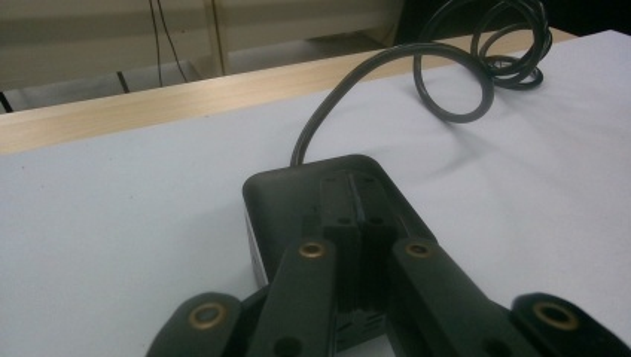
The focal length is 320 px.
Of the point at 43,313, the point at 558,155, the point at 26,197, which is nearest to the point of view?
the point at 43,313

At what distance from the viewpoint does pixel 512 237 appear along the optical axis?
0.19m

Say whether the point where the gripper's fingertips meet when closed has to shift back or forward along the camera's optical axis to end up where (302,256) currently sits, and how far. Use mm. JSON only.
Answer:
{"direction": "back", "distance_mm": 44}

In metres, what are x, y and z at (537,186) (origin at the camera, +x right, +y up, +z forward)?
(0.153, -0.005, 0.221)

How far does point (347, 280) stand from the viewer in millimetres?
79

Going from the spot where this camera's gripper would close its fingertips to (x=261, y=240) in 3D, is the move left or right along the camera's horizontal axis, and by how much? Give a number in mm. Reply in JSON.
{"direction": "left", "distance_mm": 25}

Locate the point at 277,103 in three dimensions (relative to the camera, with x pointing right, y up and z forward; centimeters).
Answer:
(-3.3, 6.5, 27.8)

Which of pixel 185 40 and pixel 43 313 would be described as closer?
pixel 43 313

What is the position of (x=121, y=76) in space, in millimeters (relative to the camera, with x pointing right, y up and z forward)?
(-874, 460, 1440)

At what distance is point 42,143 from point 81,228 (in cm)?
13.3

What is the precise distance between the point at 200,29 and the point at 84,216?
48.18 inches

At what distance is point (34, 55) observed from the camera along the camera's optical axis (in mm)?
1031

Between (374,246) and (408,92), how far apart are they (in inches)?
10.06

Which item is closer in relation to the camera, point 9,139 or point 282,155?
point 282,155

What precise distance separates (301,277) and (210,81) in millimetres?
324

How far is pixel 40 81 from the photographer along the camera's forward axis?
1.08m

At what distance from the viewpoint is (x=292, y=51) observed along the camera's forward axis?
5.327ft

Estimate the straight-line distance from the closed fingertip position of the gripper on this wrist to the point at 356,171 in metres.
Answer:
0.01

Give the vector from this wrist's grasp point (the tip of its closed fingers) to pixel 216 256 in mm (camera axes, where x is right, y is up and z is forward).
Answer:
(-61, -33, 55)

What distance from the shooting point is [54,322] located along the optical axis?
141mm

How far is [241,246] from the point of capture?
6.83 inches

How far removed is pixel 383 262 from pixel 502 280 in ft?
0.41

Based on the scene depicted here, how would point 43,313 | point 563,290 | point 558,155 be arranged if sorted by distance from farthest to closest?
point 558,155, point 563,290, point 43,313

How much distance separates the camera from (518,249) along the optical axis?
7.17 inches

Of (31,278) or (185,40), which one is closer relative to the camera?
(31,278)

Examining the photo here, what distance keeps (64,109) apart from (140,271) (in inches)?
8.78

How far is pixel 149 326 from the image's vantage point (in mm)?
141
